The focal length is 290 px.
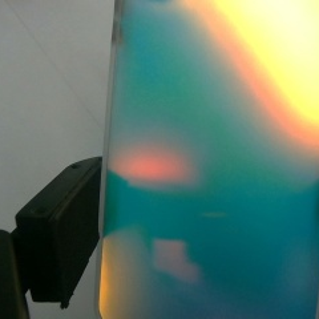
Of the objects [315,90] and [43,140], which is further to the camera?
[43,140]

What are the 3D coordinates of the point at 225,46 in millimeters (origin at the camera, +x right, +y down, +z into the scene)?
(18, -30, 76)

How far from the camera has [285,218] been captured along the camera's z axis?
0.078 metres

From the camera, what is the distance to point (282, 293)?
80 mm

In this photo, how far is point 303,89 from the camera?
0.245 ft

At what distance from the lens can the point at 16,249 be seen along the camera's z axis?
64 millimetres

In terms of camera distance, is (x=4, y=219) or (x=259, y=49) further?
(x=4, y=219)

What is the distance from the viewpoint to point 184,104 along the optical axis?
0.257ft

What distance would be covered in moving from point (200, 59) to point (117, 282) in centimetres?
6.8

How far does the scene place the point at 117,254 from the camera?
0.279ft

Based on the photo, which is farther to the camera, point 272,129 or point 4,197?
point 4,197

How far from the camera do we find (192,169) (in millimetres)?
79

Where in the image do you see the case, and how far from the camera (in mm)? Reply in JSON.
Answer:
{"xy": [226, 165], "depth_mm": 78}

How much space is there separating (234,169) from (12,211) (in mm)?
165

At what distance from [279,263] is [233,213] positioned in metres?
0.020

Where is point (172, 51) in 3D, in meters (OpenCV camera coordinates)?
(0.004, -0.029, 0.078)

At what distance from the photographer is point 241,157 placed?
7.7 cm
